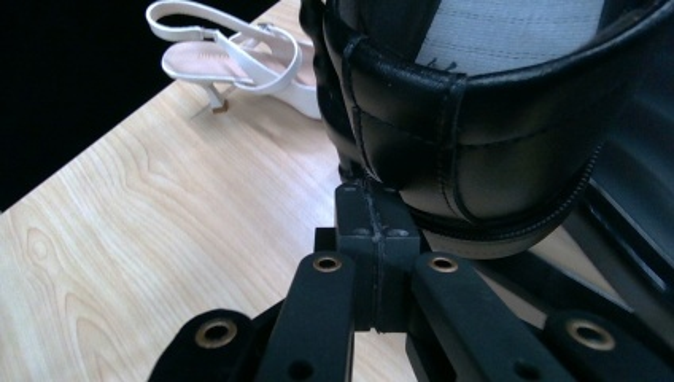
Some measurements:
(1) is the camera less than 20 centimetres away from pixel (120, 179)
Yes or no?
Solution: No
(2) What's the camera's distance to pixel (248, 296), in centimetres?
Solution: Around 26.2 centimetres
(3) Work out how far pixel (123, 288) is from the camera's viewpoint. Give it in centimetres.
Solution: Around 28.5 centimetres
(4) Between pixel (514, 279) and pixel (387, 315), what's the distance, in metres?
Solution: Around 0.178 metres
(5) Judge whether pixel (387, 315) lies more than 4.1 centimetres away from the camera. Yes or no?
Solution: Yes
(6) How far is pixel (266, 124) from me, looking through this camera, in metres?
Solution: Around 0.346 metres
